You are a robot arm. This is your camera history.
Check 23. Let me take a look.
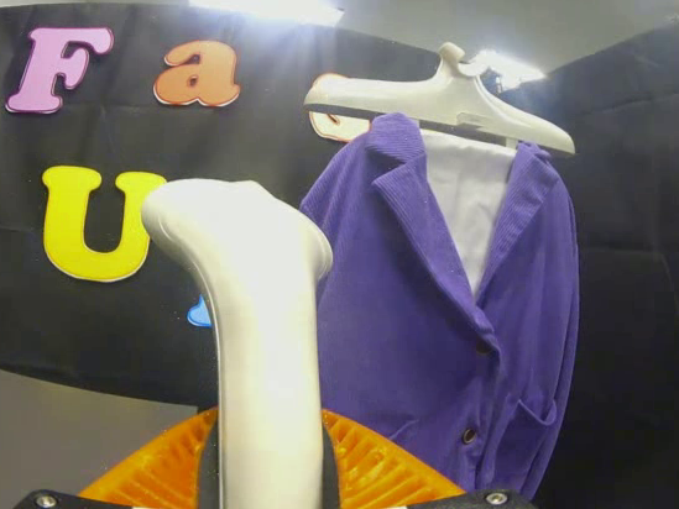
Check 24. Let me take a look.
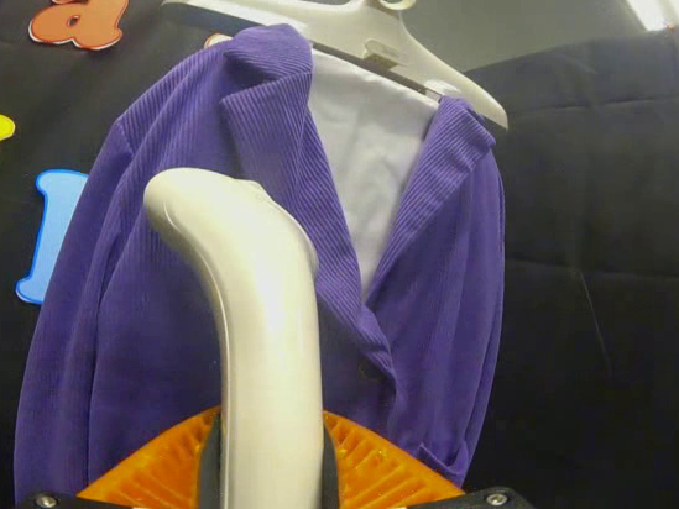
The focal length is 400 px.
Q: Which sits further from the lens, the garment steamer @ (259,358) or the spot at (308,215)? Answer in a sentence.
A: Between the spot at (308,215) and the garment steamer @ (259,358), the greater distance from the camera belongs to the spot at (308,215).
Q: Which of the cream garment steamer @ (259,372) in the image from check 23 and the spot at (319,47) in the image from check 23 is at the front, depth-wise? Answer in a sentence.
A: Depth-wise, of the cream garment steamer @ (259,372) in the image from check 23 and the spot at (319,47) in the image from check 23, the nearer is the cream garment steamer @ (259,372) in the image from check 23.
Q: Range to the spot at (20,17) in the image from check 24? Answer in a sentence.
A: The spot at (20,17) in the image from check 24 sits 20.6 in from the camera.
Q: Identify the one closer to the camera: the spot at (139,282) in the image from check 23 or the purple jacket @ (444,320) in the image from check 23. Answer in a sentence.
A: The spot at (139,282) in the image from check 23 and the purple jacket @ (444,320) in the image from check 23 differ in depth, and the closer of them is the purple jacket @ (444,320) in the image from check 23.
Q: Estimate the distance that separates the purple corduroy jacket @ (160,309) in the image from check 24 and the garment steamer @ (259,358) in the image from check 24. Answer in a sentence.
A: From the purple corduroy jacket @ (160,309) in the image from check 24 to the garment steamer @ (259,358) in the image from check 24 it is 5.1 in.
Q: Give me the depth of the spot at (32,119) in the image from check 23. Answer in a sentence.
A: The spot at (32,119) in the image from check 23 has a depth from the camera of 29.4 in.
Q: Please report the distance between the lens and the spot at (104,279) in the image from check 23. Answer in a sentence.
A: The spot at (104,279) in the image from check 23 appears at a camera distance of 32.1 in.
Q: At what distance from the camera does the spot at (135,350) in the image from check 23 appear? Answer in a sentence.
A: Measured from the camera, the spot at (135,350) in the image from check 23 is 32.6 in away.
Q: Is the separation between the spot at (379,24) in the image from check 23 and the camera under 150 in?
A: yes
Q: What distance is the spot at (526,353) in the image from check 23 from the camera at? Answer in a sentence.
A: By my estimate, the spot at (526,353) in the image from check 23 is 17.0 in from the camera.
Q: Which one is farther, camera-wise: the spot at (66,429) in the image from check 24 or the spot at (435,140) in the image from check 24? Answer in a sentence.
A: Comparing the spot at (66,429) in the image from check 24 with the spot at (435,140) in the image from check 24, the object at greater depth is the spot at (435,140) in the image from check 24.
